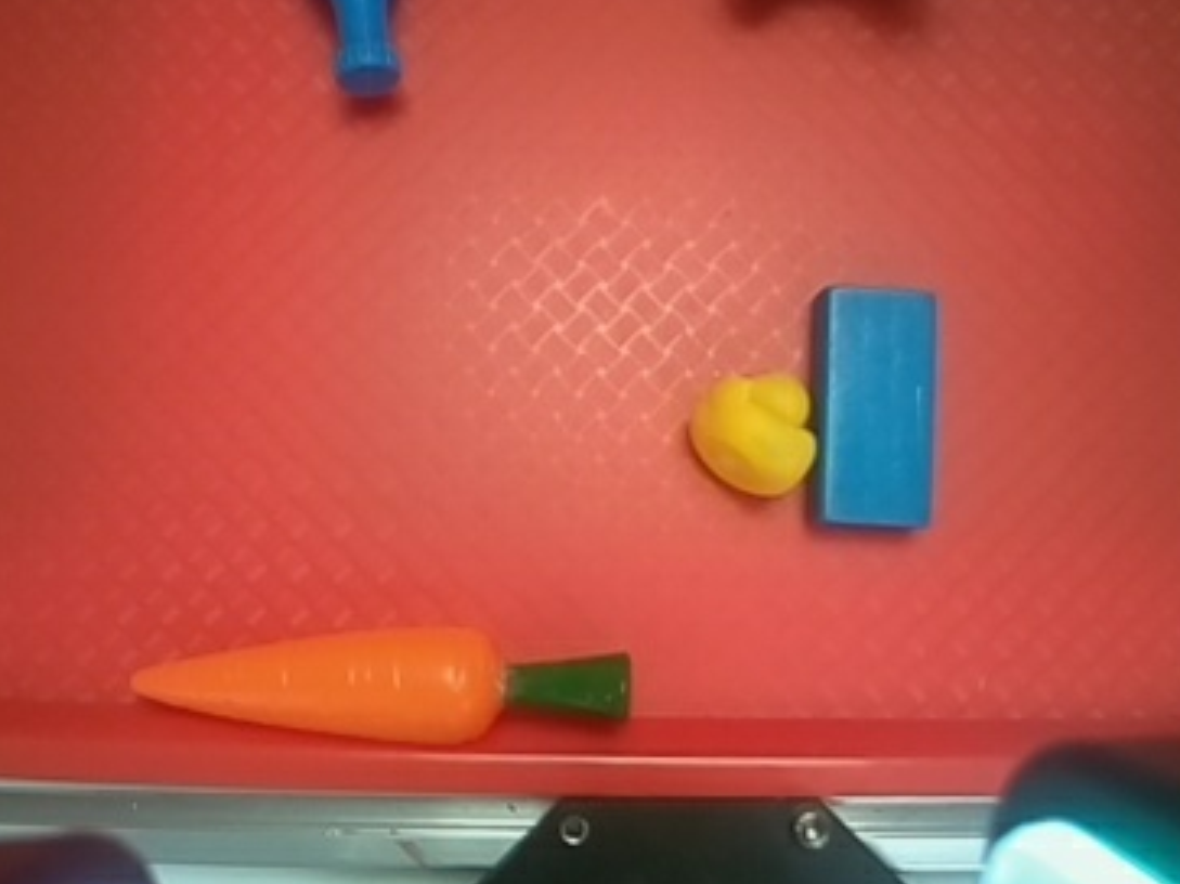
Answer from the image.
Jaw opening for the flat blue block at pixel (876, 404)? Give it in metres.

0.032

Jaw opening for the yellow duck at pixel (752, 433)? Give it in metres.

0.031

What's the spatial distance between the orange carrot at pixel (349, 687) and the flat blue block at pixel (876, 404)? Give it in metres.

0.147

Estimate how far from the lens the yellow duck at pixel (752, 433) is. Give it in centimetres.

26.2

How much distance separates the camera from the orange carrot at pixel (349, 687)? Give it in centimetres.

25.6

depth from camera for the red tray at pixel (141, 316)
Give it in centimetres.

28.2

